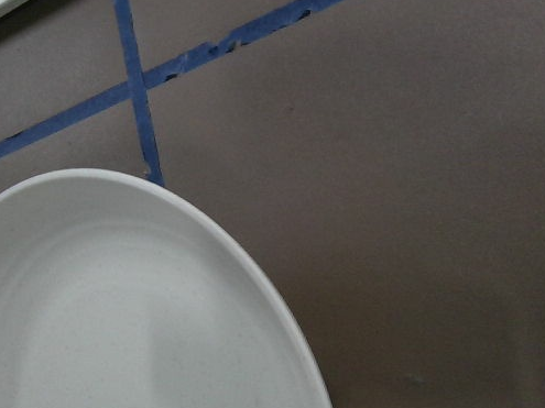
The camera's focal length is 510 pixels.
- As seen in the photo, which lies farther from the camera: the point at (218, 345) or the point at (2, 363)? Answer in a sentence.
- That's the point at (2, 363).
- Distance from camera to the point at (172, 135): does it exceed 500 millimetres? (yes/no)
- No
- Can you tell how far the point at (417, 130) is from the camera? Tell me briefly.
- Roughly 202 millimetres.
